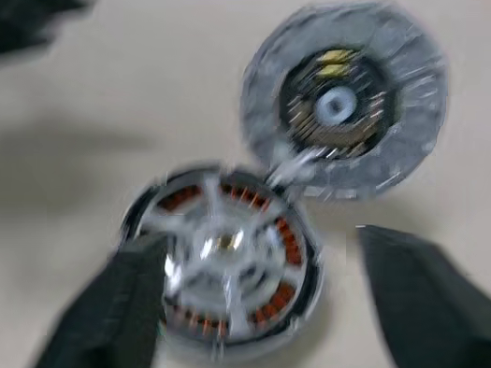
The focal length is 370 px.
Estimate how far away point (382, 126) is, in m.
0.17
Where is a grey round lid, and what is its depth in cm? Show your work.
Location: (345, 84)
Endpoints: (340, 5), (347, 198)
Size in the image = √((347 − 340)² + (198 − 5)²) = 193 px
Real size ≈ 8.5 cm
Depth = focal length × real size ÷ size in the image = 370 × 8.5 ÷ 193 = 16.3 cm
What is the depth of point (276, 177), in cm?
18.0
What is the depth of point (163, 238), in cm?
10.1
